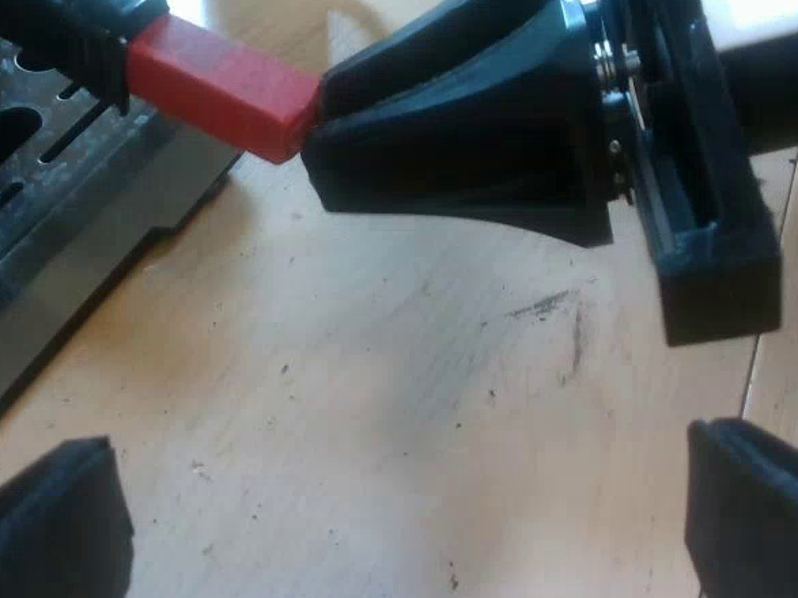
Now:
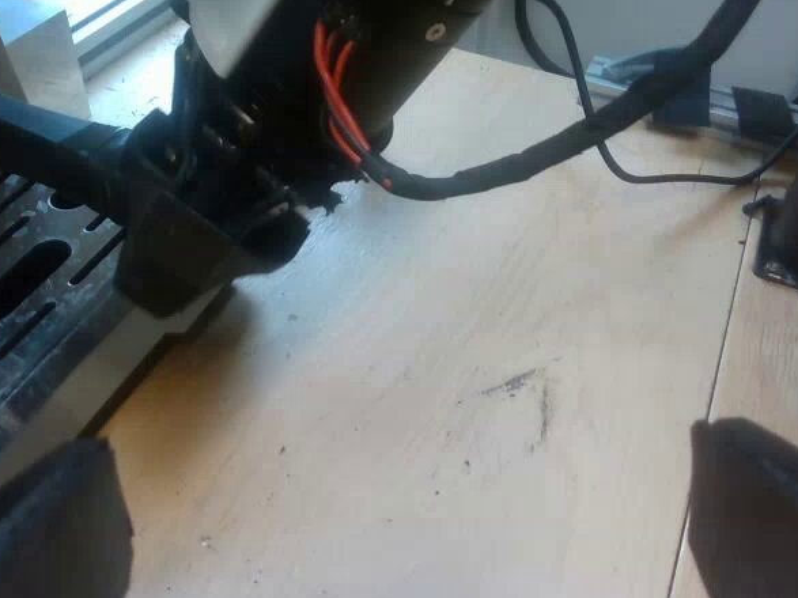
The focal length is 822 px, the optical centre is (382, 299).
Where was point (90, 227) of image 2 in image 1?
[64, 95]
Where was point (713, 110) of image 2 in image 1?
hidden
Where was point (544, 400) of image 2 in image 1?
[577, 326]
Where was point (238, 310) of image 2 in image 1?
[234, 204]
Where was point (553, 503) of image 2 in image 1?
[587, 442]
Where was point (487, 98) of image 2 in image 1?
out of view
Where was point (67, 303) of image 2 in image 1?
[37, 184]
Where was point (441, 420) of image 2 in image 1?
[463, 343]
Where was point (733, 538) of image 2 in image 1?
on the gripper
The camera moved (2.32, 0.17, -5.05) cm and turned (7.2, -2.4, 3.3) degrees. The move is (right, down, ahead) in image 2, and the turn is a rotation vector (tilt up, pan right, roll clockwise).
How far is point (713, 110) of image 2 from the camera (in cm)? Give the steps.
In image 1: hidden, so can't triangulate
Depth by eye ≈ 56.7 cm
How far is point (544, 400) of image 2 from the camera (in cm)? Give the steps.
In image 1: (577, 326)
Lens distortion: small
With the camera's turn undone = (577, 326) rotated by (-7.2, 2.4, -3.3) degrees = (621, 419)
Disparity in x = 621 - 544 = 77 px
Pixels from centre = 621 - 382 = 239 px
Depth = (focal length · move right - pixels from centre · move ahead) / disparity = (822 · 2.32 - 239 · (-5.05)) / 77 = (1907.04 - (-1206.95)) / 77 = 3113.99 / 77 = 40.4 cm
